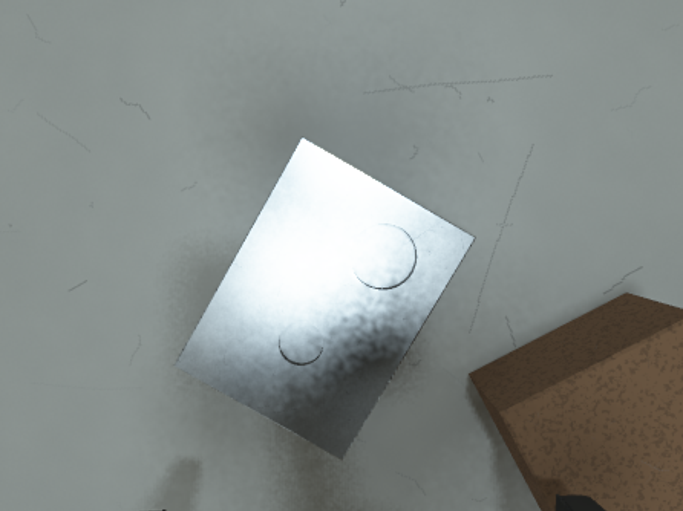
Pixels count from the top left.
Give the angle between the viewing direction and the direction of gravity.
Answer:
5 degrees
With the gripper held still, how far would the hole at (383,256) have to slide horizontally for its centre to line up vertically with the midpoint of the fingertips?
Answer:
57 mm
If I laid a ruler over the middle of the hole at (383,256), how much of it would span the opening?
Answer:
21 mm
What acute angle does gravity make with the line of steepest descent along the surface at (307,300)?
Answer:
90 degrees
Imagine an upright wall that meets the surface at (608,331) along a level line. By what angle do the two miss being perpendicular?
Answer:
90 degrees
